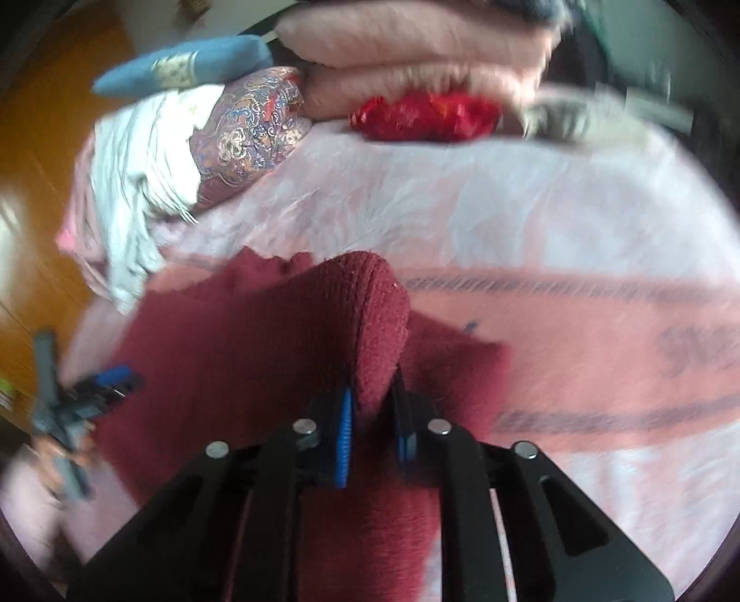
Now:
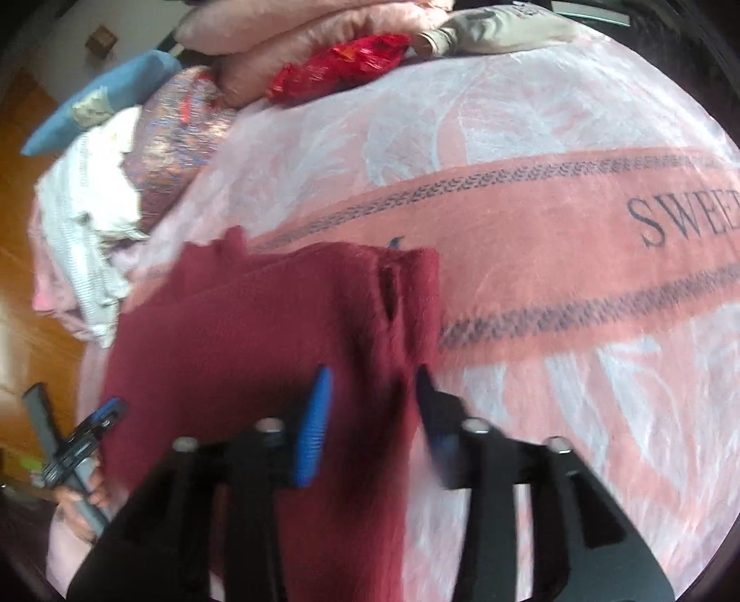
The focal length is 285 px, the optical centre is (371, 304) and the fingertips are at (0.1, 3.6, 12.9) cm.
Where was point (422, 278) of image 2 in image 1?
[499, 371]
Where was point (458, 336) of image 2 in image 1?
[512, 423]
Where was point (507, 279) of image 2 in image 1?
[557, 384]
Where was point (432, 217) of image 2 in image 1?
[508, 311]
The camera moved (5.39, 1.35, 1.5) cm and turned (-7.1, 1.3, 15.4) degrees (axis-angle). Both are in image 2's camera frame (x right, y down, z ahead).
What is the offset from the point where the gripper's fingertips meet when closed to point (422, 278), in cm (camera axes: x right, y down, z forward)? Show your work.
Same point in image 1: (499, 371)
Lens distortion: too large to triangulate
Depth by eye ≈ 15.0 cm
Right of the camera = (x − centre x) × depth ÷ focal length = (422 − 371) × 15.0 ÷ 285 = 2.7 cm
Down from the camera = (y − centre y) × depth ÷ focal length = (278 − 304) × 15.0 ÷ 285 = -1.4 cm
Offset = (right, down, depth) − fingertips = (2.7, -1.4, 15.0) − (0.1, 3.6, 12.9) = (2.6, -5.0, 2.1) cm
Between the fingers? no
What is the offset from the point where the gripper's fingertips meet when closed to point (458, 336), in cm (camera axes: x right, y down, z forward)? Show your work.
Same point in image 1: (512, 423)
Lens distortion: too large to triangulate
Depth by eye ≈ 14.9 cm
Right of the camera ≈ 4.7 cm
Down from the camera ≈ 1.7 cm
Offset = (right, down, depth) − fingertips = (4.7, 1.7, 14.9) − (0.1, 3.6, 12.9) = (4.6, -1.9, 2.0) cm
Between the fingers? no
